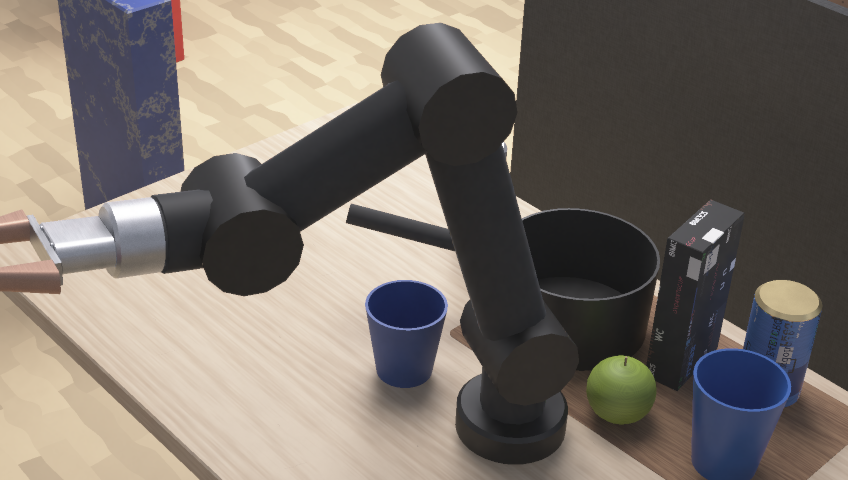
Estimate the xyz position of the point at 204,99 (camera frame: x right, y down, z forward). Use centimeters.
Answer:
(-53.0, -33.9, 324.6)

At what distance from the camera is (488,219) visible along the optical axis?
1.14m

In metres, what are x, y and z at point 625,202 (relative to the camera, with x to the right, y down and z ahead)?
(0.307, -0.057, 2.049)

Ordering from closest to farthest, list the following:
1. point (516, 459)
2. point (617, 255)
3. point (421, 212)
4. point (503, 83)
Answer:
point (503, 83), point (516, 459), point (617, 255), point (421, 212)

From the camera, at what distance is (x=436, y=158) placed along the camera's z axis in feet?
3.50

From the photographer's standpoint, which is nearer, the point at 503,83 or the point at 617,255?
the point at 503,83

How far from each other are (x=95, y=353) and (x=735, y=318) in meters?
0.97

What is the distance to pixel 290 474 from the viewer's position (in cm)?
127.9

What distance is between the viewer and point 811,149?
5.750 ft

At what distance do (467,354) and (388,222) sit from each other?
0.16m

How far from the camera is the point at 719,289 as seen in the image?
1.38 metres

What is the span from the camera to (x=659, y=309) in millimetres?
1360

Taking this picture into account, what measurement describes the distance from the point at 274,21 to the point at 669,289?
8.020 feet

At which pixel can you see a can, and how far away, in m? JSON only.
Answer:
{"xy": [784, 328], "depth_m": 1.315}

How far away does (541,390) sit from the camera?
49.60 inches

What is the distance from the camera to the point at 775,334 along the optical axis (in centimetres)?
132.2

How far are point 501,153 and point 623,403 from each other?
327mm

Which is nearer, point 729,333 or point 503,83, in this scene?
point 503,83
